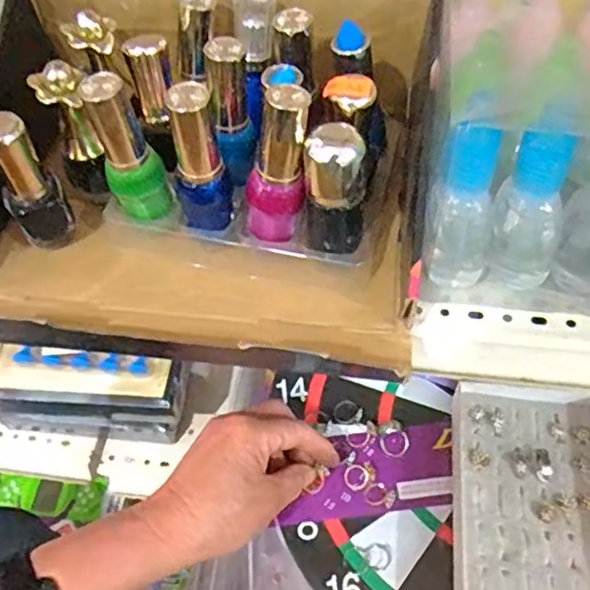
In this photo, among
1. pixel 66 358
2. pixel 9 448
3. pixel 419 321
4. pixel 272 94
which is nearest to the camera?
pixel 272 94

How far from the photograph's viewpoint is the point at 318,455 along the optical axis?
1.429 feet

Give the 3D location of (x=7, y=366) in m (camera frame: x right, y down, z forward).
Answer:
(-0.217, 0.054, 0.473)

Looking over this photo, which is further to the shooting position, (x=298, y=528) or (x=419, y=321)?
(x=298, y=528)

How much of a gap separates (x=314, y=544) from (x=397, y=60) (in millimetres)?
315

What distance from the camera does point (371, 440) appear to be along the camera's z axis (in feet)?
1.51

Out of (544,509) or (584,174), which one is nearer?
(584,174)

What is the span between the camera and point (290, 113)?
27.0cm

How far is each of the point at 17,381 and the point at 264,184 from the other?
28.4 cm

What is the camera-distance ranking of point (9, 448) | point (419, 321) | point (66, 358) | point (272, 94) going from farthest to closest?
point (9, 448) → point (66, 358) → point (419, 321) → point (272, 94)

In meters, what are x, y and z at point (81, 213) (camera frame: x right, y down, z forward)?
(-0.123, -0.046, 0.360)

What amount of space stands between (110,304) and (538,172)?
0.701ft

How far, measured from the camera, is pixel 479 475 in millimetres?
427

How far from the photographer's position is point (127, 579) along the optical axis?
0.34 meters

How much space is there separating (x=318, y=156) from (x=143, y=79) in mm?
109

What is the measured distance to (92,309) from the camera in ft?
1.04

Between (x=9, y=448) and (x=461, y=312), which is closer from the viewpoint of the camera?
(x=461, y=312)

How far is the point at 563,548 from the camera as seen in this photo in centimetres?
40.0

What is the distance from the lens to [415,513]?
43.3cm

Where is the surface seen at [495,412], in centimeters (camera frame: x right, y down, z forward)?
(14.4, 8.4, 44.9)

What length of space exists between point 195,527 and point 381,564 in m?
0.14

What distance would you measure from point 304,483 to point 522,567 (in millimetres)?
147

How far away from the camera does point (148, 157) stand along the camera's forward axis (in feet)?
1.01
